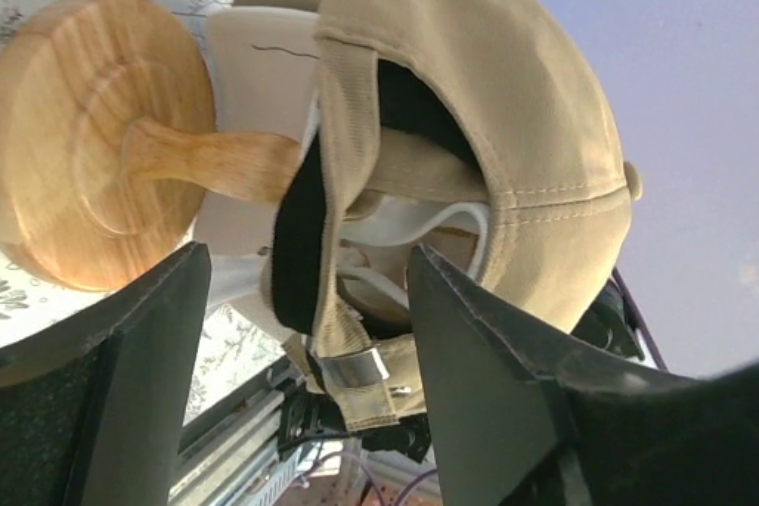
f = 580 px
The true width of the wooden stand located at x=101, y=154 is 148 mm.
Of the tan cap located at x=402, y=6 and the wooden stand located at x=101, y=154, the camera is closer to the tan cap.
